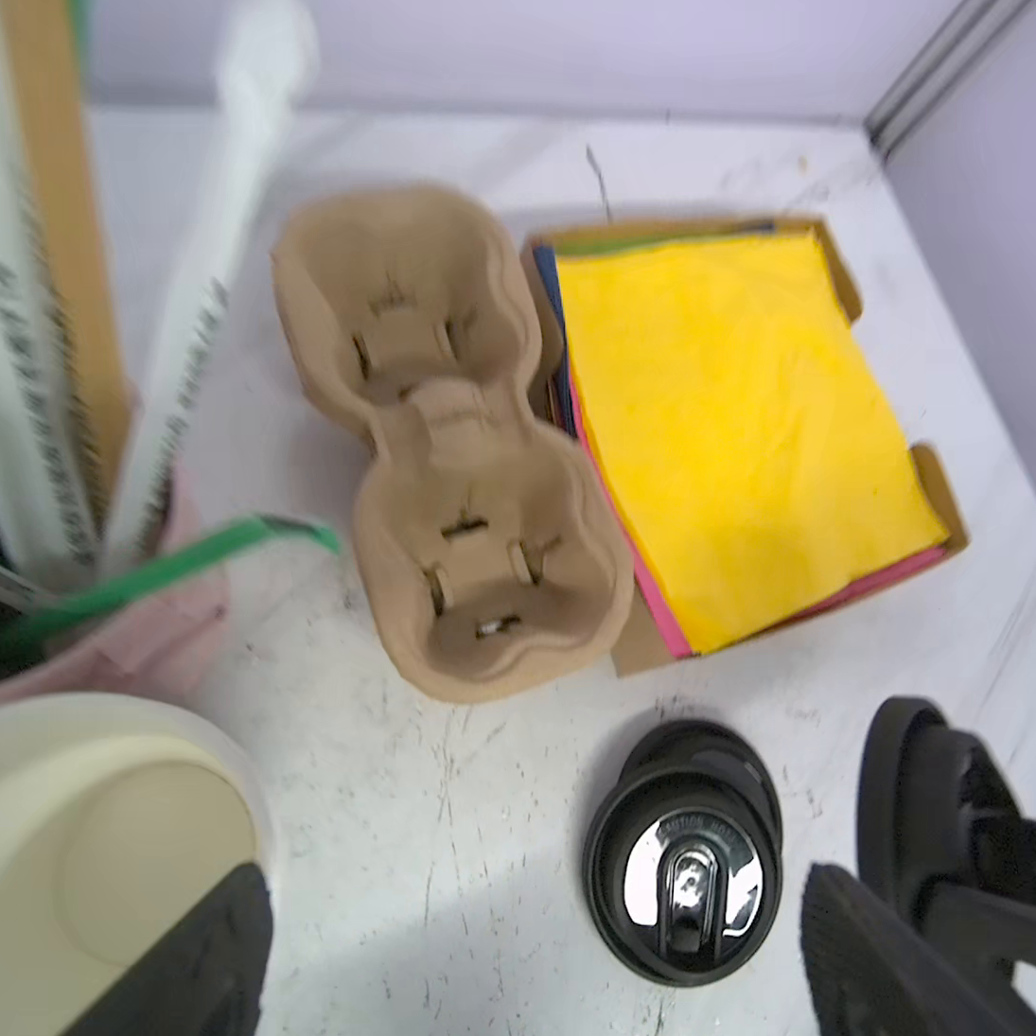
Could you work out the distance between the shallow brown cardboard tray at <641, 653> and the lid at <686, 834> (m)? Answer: It comes to 0.074m.
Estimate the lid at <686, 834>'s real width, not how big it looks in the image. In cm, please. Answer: Just about 8.6cm.
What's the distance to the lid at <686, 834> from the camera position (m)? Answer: About 0.274m from the camera.
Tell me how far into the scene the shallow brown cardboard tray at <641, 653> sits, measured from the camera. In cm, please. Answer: I'd estimate 29.1cm.
